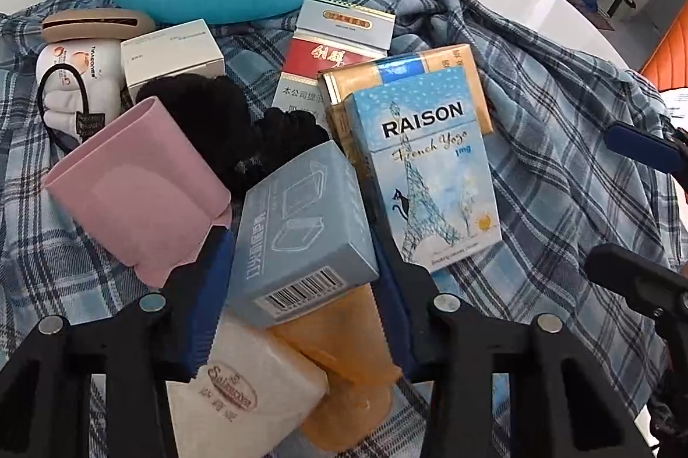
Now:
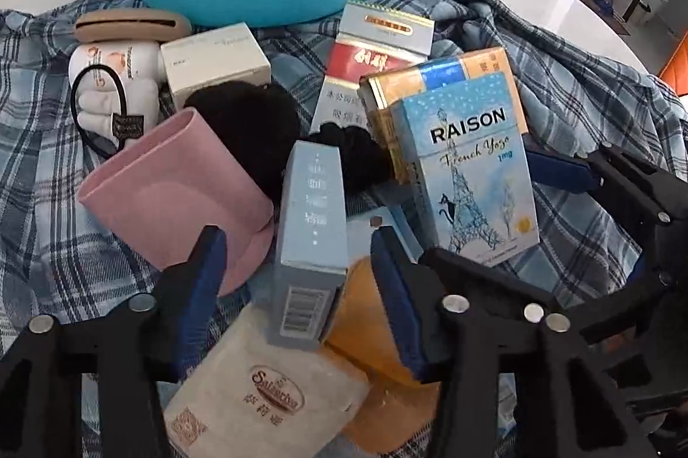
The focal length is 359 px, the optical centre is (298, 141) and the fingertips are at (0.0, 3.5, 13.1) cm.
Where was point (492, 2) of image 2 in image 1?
out of view
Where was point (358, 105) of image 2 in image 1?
[315, 101]
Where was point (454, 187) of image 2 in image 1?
[407, 182]
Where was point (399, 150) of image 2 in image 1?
[353, 145]
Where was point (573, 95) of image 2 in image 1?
[546, 89]
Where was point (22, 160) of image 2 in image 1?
out of view
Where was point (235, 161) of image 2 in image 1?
[193, 147]
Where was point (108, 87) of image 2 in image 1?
[72, 86]
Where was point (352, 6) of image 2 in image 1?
[311, 1]
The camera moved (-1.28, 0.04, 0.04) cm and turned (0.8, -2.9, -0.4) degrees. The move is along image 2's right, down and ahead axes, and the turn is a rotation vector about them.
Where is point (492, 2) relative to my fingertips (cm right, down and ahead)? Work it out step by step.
In image 1: out of view, so can't triangulate
Estimated depth ≈ 24.5 cm
Right of the camera ≈ 15.8 cm
Down from the camera ≈ -11.4 cm
From the fingertips = (right, down, depth) - fingertips = (15.8, -11.4, 24.5) - (0.0, 3.5, 13.1) = (15.8, -14.9, 11.4) cm
Would closing now pinch that exact spot? no
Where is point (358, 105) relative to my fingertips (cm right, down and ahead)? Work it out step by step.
In image 1: (315, 101)
Lens distortion: small
With the camera's turn undone = (315, 101) rotated by (-0.8, 2.9, 0.4) degrees = (333, 106)
Disparity in x = 333 - 358 = -25 px
Pixels from centre = 333 - 298 = 35 px
Depth = (focal length * move right - pixels from centre * move ahead) / disparity = (359 * (-1.28) - 35 * 0.04) / (-25) = (-459.52 - 1.4) / (-25) = -460.92 / (-25) = 18.4 cm
Right of the camera = (x - centre x) * depth / focal length = (358 - 298) * 18.4 / 359 = 3.1 cm
Down from the camera = (y - centre y) * depth / focal length = (105 - 141) * 18.4 / 359 = -1.8 cm
From the fingertips = (right, down, depth) - fingertips = (3.1, -1.8, 18.4) - (0.0, 3.5, 13.1) = (3.1, -5.3, 5.3) cm
Would closing now pinch that exact spot? no
